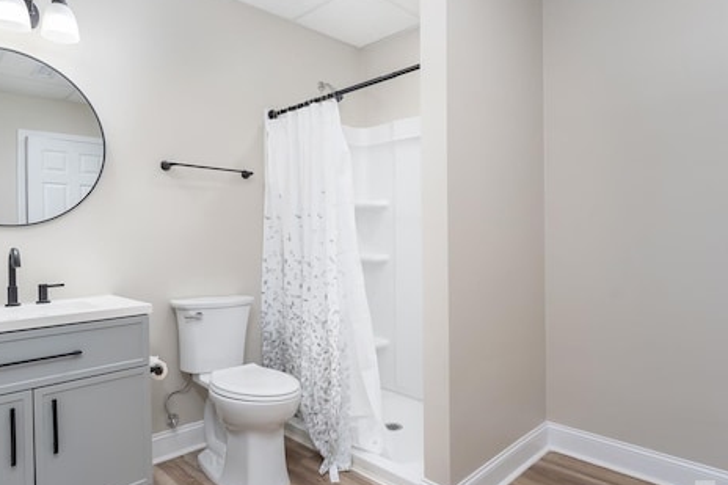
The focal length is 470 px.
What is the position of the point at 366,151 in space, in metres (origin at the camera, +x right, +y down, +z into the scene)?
(0.01, -0.64, 3.30)

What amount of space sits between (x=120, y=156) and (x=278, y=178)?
78cm

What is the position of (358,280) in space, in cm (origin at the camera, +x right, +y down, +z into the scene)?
(-3, 18, 222)

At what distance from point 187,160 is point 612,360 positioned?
2.34 meters

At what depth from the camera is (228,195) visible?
102 inches

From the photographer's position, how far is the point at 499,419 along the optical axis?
214 cm

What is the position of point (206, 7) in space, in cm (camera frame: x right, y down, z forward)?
(-85, -126, 248)

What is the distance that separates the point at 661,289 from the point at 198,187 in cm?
229

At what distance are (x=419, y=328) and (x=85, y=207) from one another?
198 centimetres

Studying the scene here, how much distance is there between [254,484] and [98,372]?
808 mm

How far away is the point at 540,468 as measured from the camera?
7.47 feet

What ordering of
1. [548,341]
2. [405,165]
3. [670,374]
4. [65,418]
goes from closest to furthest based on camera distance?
[65,418], [670,374], [548,341], [405,165]

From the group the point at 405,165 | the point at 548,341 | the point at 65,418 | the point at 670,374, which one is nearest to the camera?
the point at 65,418

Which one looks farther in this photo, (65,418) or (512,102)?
(512,102)

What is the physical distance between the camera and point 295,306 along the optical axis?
2.44 metres

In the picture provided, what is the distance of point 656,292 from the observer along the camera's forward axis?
214 centimetres

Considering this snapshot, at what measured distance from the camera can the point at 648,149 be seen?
215 cm

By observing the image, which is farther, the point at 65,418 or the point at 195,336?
the point at 195,336

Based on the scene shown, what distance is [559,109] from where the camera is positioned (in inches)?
95.5

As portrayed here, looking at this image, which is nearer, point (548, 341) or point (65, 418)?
point (65, 418)

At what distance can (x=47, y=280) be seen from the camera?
197 cm

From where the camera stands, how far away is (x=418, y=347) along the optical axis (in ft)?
9.87

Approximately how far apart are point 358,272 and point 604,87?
1.48 m
